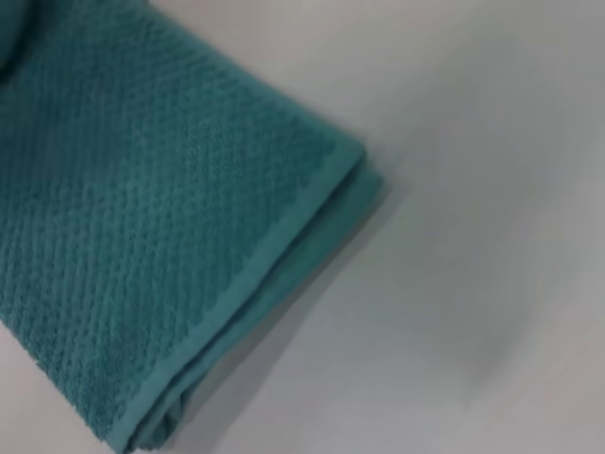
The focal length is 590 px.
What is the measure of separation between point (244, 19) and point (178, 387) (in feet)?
0.601

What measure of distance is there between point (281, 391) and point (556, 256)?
143 mm

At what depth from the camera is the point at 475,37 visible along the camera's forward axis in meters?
0.282

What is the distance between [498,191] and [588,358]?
8.7 centimetres

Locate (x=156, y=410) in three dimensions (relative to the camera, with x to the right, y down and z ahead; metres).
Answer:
(-0.062, 0.090, 0.281)

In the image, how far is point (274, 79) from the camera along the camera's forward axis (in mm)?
291

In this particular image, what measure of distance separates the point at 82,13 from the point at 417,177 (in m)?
0.187

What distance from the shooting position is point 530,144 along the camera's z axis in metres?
0.277

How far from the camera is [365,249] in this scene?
0.281 metres

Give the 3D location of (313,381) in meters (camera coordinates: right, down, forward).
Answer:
(0.013, 0.077, 0.281)

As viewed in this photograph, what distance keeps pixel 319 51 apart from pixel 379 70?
0.031 m

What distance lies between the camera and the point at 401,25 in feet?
0.941

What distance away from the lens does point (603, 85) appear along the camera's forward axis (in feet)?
0.905

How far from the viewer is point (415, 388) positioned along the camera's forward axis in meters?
0.277

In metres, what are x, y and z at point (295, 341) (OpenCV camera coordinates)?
(0.004, 0.058, 0.283)

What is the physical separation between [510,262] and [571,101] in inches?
3.15

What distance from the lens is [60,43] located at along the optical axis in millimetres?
301

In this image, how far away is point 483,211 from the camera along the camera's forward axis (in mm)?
277
